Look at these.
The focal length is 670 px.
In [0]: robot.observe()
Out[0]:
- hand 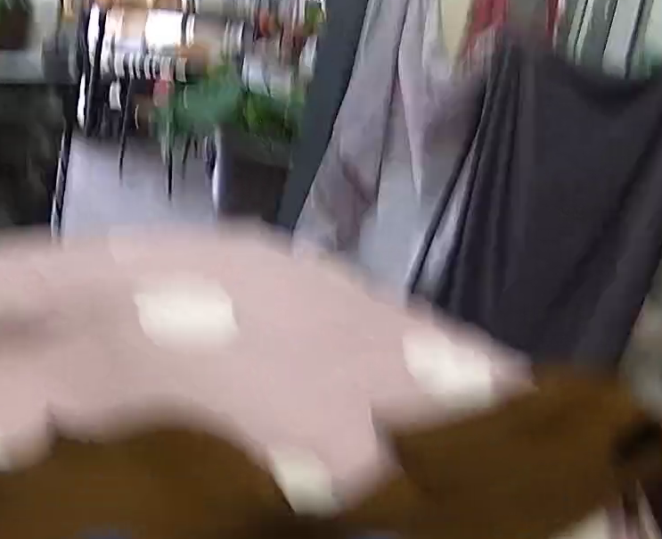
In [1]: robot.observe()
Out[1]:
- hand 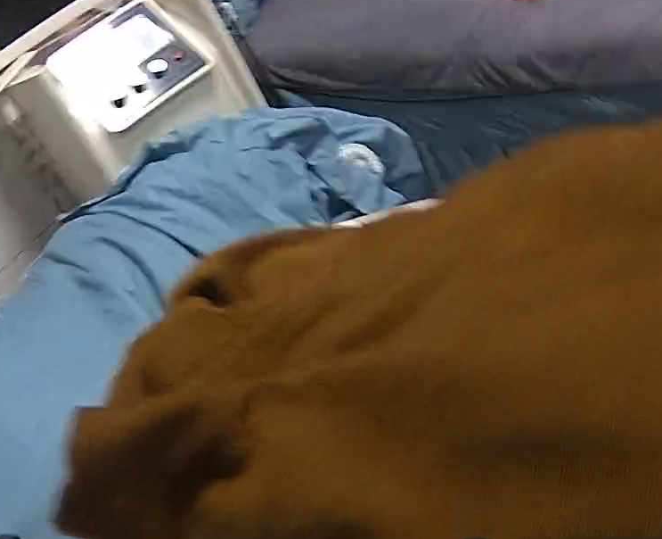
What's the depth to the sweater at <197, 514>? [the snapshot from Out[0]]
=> 33.1cm from the camera.
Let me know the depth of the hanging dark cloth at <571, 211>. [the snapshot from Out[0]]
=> Somewhere near 134.5cm.
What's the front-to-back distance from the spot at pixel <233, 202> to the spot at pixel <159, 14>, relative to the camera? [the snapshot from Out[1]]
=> Around 34.9cm, I think.
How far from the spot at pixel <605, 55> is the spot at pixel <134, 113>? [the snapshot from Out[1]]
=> Straight line: 80.5cm.
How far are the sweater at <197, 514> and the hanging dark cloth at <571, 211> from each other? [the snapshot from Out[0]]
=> The distance is about 119.8cm.
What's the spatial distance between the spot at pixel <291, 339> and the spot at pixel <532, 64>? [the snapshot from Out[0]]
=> Roughly 109.9cm.
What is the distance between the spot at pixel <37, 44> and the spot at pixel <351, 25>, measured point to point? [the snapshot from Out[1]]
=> Best guess: 70.3cm.
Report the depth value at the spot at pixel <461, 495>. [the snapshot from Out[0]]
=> I'd estimate 34.6cm.
